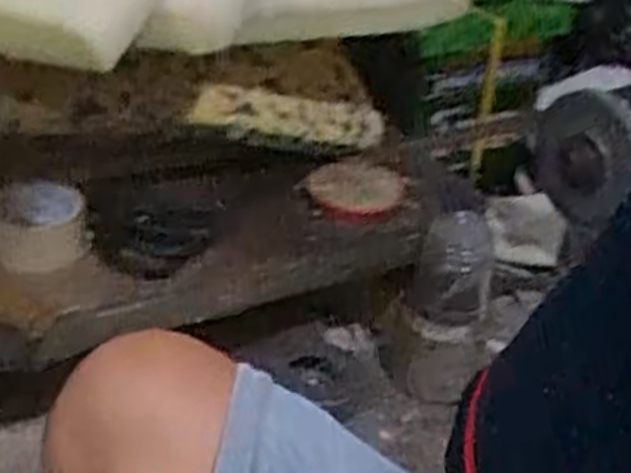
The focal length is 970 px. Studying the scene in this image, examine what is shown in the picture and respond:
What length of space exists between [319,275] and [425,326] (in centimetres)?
12.7

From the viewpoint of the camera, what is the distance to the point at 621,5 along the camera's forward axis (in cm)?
152.0

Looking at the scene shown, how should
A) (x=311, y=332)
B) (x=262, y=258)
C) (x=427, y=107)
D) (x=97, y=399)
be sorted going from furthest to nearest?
(x=427, y=107)
(x=311, y=332)
(x=262, y=258)
(x=97, y=399)

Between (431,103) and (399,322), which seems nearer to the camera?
(399,322)

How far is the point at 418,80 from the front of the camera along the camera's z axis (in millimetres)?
1262

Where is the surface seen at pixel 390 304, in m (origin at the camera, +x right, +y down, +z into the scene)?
(0.085, 0.078, 1.112)

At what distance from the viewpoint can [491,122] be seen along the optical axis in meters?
1.370

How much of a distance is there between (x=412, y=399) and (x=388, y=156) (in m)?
0.315

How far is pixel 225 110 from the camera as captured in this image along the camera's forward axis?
1.023 m

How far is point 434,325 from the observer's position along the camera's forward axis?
104.3 centimetres

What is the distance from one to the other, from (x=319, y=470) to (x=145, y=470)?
0.086 meters

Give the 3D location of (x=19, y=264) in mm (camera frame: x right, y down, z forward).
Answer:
(-284, 27, 924)

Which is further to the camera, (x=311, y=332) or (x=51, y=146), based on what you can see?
(x=311, y=332)

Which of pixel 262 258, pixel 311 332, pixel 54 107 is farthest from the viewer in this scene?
pixel 311 332

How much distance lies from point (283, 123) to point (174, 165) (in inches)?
5.82

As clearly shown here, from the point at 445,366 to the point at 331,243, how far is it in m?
0.191

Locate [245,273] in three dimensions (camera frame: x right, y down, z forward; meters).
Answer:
(-0.072, 0.038, 0.988)

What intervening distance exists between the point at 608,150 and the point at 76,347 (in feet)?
2.265

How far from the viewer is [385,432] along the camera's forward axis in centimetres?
103.3

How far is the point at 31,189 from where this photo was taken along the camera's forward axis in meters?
0.971

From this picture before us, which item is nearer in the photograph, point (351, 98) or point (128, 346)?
point (128, 346)

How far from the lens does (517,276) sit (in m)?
1.287

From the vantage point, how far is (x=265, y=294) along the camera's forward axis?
100.8cm
